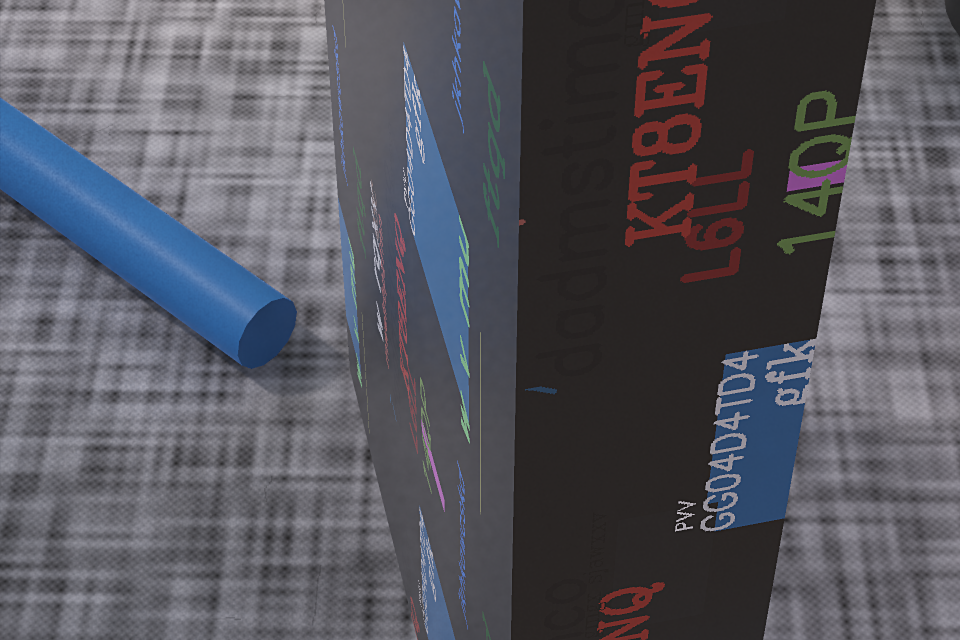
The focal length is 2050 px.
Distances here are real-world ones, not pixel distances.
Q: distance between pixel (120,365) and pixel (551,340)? approximately 33.0 centimeters
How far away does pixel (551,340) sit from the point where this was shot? approximately 33.0 centimeters
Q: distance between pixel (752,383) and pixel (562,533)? approximately 4.6 centimeters
